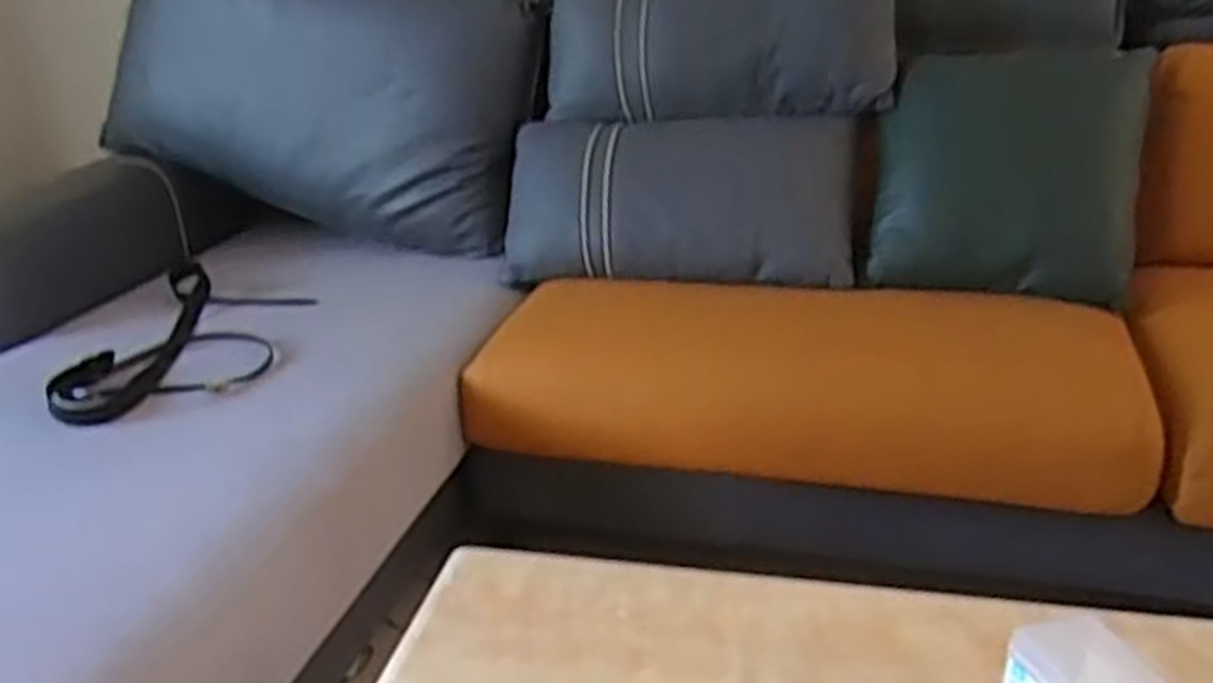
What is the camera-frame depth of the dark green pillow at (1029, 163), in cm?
152.4
